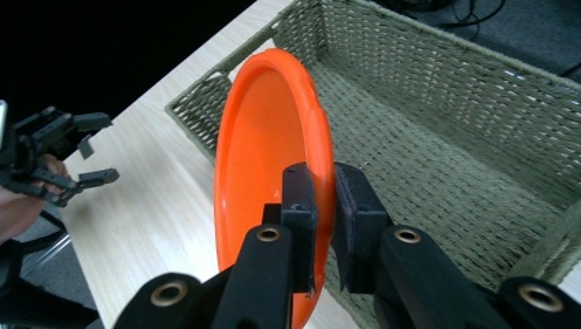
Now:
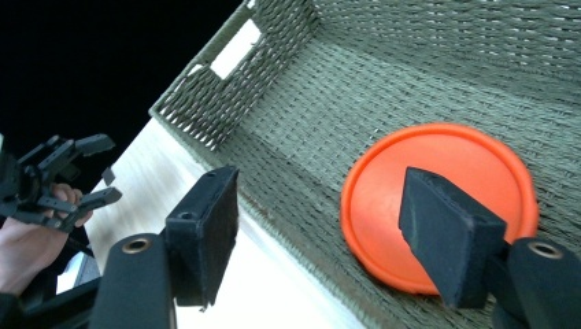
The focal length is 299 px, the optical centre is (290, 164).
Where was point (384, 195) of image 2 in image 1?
hidden
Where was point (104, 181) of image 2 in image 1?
[81, 154]
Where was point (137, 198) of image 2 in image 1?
[121, 178]
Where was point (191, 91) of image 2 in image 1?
[206, 94]
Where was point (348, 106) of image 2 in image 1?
[344, 135]
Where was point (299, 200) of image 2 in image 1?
hidden
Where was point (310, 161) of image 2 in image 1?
hidden
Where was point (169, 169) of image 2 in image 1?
[158, 154]
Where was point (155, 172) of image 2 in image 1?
[142, 154]
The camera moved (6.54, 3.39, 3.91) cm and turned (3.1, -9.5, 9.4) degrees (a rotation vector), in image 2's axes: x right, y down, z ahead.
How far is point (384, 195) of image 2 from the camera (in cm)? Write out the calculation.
Same point in image 1: hidden, so can't triangulate
Estimated depth ≈ 26.7 cm
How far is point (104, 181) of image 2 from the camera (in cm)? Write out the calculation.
Same point in image 1: (81, 154)
Lens distortion: small
With the camera's turn undone = (81, 154) rotated by (-3.1, 9.5, -9.4) degrees = (149, 198)
Shift in x = 149 − 104 = 45 px
Pixels from centre = 149 − 290 = -141 px
Depth = (focal length × move right − pixels from centre × move ahead) / shift = (299 × 6.54 − (-141) × 3.91) / 45 = (1955.46 − (-551.31)) / 45 = 2506.77 / 45 = 55.7 cm
